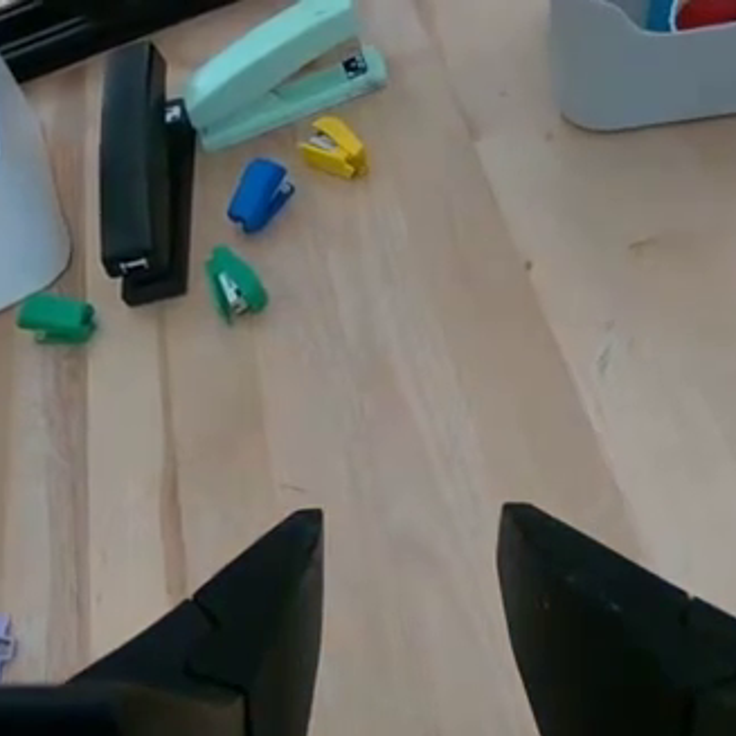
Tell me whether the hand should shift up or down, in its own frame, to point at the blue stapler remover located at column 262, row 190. up
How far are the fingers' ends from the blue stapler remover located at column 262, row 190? around 0.321 meters
